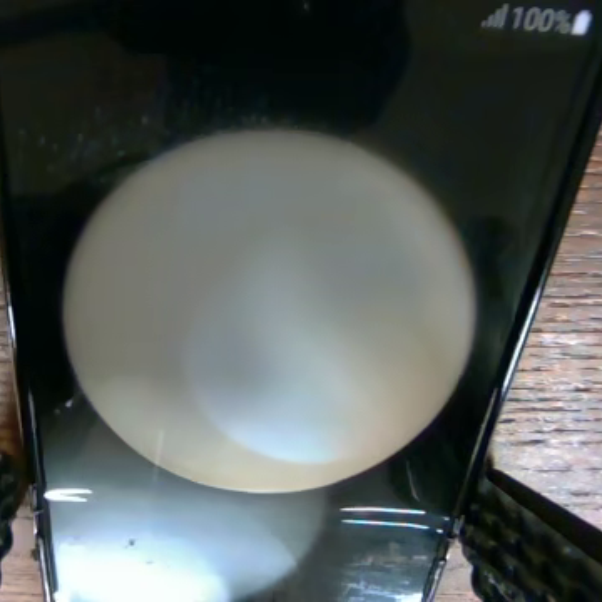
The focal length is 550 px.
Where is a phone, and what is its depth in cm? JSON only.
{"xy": [281, 336], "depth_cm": 7.3}
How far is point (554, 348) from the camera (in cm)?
8.7
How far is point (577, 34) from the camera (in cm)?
6.1
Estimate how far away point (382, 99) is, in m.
0.064
